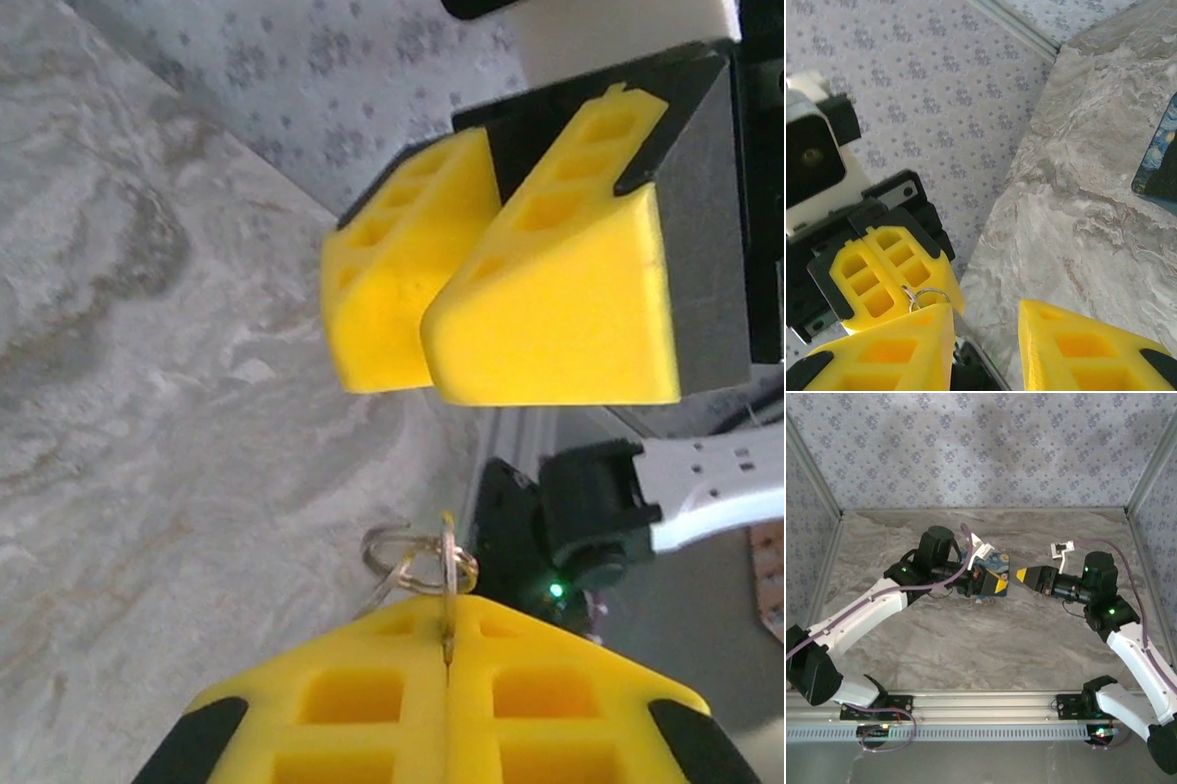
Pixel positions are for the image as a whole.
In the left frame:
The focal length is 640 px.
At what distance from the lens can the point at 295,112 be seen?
64.3 centimetres

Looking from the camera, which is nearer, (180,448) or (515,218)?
(515,218)

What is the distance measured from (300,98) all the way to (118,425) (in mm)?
395

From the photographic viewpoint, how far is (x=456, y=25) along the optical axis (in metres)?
0.554

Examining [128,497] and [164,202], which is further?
[164,202]

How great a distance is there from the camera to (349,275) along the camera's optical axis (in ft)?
0.385

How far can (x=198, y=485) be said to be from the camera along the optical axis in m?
0.404

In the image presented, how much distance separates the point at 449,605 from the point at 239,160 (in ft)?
1.911

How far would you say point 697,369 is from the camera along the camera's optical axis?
0.104m

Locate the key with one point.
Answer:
(448, 595)

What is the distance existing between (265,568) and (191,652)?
6.5 centimetres

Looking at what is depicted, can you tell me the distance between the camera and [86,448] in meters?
0.377

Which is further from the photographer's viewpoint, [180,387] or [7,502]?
[180,387]

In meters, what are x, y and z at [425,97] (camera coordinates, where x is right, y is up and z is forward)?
(0.032, 0.277, 0.600)

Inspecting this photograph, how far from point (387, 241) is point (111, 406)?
0.328 metres

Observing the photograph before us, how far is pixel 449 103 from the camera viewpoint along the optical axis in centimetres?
59.9

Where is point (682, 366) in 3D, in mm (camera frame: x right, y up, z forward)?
(46, 4, 99)

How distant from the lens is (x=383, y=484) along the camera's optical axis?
19.33 inches
